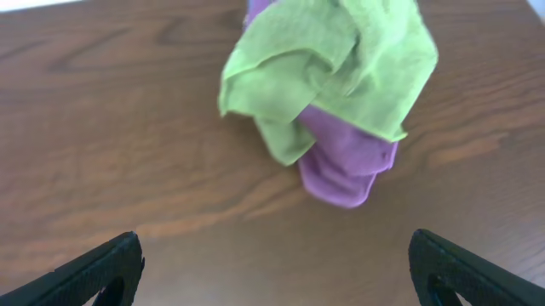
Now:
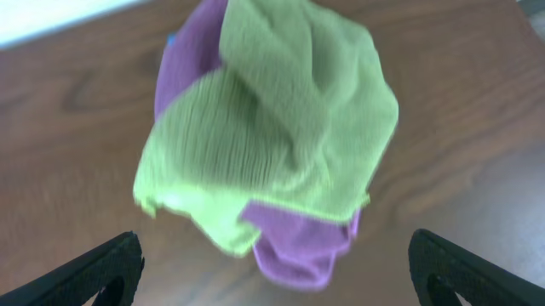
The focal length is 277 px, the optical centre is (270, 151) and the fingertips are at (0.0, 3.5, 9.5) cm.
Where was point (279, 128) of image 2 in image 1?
[351, 25]
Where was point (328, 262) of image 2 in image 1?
[366, 183]
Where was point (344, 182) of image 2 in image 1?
[388, 105]
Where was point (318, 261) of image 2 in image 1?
[358, 179]
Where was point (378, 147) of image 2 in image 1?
[420, 78]
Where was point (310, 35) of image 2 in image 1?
out of view
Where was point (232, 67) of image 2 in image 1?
out of view
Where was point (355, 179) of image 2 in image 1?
[398, 103]
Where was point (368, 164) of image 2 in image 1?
[410, 92]
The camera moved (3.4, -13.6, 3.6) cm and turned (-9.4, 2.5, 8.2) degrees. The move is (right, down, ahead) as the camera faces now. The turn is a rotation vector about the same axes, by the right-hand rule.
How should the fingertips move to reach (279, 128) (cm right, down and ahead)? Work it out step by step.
In image 1: (351, 25)
Lens distortion: small
With the camera's turn undone = (351, 25) rotated by (9.4, -2.5, -8.2) degrees = (322, -44)
Disparity in y = -44 - 128 = -172 px
Pixels from centre = -44 - 151 = -195 px
Depth = (focal length * move down - pixels from centre * move ahead) / disparity = (277 * (-13.6) - (-195) * 3.6) / (-172) = (-3767.2 - (-702)) / (-172) = -3065.2 / (-172) = 17.8 cm
Right of the camera = (x - centre x) * depth / focal length = (279 - 270) * 17.8 / 277 = 0.6 cm
Down from the camera = (y - centre y) * depth / focal length = (128 - 151) * 17.8 / 277 = -1.5 cm
From the fingertips = (right, down, depth) - fingertips = (0.6, -1.5, 17.8) - (0.0, 3.5, 9.5) = (0.6, -5.0, 8.3) cm
Between the fingers? no
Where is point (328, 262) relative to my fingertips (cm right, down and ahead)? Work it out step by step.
In image 1: (366, 183)
Lens distortion: small
With the camera's turn undone = (366, 183) rotated by (9.4, -2.5, -8.2) degrees = (353, 124)
Disparity in y = 124 - 262 = -138 px
Pixels from centre = 124 - 151 = -27 px
Depth = (focal length * move down - pixels from centre * move ahead) / disparity = (277 * (-13.6) - (-27) * 3.6) / (-138) = (-3767.2 - (-97.2)) / (-138) = -3670 / (-138) = 26.6 cm
Right of the camera = (x - centre x) * depth / focal length = (328 - 270) * 26.6 / 277 = 5.6 cm
Down from the camera = (y - centre y) * depth / focal length = (262 - 151) * 26.6 / 277 = 10.7 cm
From the fingertips = (right, down, depth) - fingertips = (5.6, 10.7, 26.6) - (0.0, 3.5, 9.5) = (5.6, 7.2, 17.1) cm
Between the fingers? no
